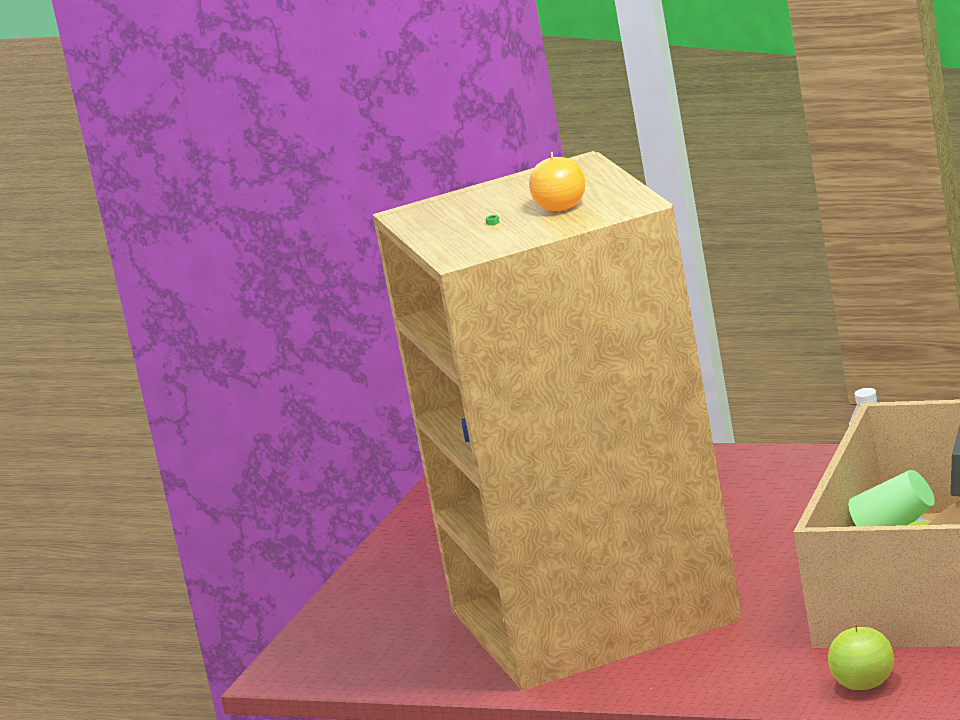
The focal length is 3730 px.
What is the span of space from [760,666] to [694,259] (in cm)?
209.7

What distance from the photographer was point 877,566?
4.807 meters

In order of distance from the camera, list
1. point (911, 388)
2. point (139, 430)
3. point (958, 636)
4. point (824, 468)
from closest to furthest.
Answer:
point (958, 636)
point (824, 468)
point (911, 388)
point (139, 430)

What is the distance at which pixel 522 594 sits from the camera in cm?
487.8

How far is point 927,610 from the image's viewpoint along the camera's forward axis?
4.811 m

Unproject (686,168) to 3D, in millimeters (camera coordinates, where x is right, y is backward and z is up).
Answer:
(379, -6842, 352)

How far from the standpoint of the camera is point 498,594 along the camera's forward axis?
516.7cm

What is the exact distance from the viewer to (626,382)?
15.857ft

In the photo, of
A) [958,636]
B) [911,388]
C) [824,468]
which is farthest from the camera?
[911,388]

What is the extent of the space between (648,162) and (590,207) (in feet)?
6.602

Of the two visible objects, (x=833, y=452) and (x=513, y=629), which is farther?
(x=833, y=452)

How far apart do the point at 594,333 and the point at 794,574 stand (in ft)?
1.731

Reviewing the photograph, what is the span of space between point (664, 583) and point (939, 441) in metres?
0.475

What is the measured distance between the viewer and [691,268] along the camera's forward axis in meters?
6.889

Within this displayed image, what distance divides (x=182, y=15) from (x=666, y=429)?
52.43 inches

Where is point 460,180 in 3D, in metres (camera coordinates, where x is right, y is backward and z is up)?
(-0.030, -5.737, 0.276)

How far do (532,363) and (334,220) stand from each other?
1.140 meters

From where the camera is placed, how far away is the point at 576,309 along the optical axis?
4.778m

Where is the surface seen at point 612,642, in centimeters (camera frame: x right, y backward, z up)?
(17.6, -494.4, -37.5)

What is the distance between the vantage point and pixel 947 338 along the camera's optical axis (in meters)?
7.126

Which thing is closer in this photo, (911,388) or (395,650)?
(395,650)

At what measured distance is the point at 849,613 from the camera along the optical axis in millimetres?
4849
